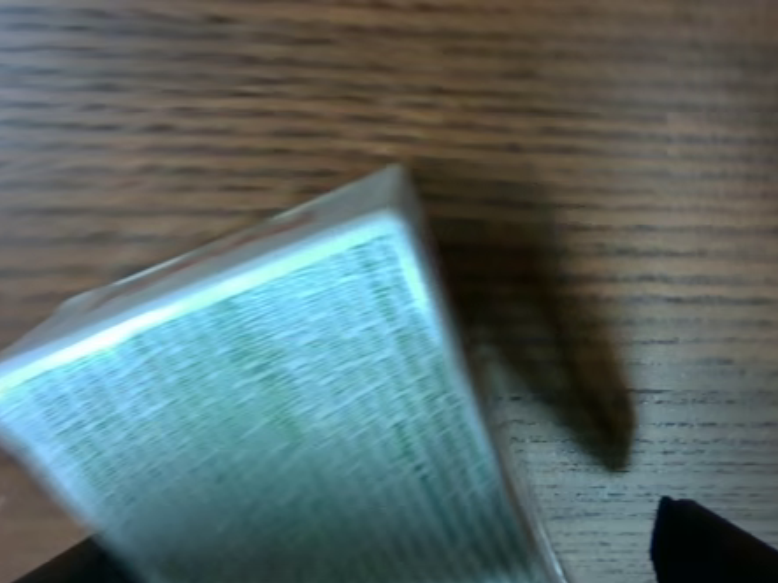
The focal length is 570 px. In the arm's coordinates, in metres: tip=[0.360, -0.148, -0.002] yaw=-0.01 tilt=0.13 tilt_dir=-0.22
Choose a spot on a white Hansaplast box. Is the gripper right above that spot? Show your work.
White Hansaplast box: at (234, 404)
Where the gripper would land: (429, 479)
Error right in the picture ≈ -0.023 m
Error up in the picture ≈ 0.038 m
Picture right, in the arm's axes = (cos(yaw), sin(yaw)) = (cos(-0.01), sin(-0.01)) = (1.000, -0.010)
Picture up, in the arm's axes = (-sin(yaw), cos(yaw)) = (0.010, 1.000)
Move = error right * picture right + error up * picture up = -0.023 * (1.000, -0.010) + 0.038 * (0.010, 1.000) = (-0.023, 0.038) m
New position = tip + move = (0.360, -0.148) + (-0.023, 0.038) = (0.337, -0.110) m
Distance to move = sqrt((-0.023)^2 + 0.038^2) = 0.044 m
Lined up (within 0.02 m)? 0.044 >= 0.02, so no
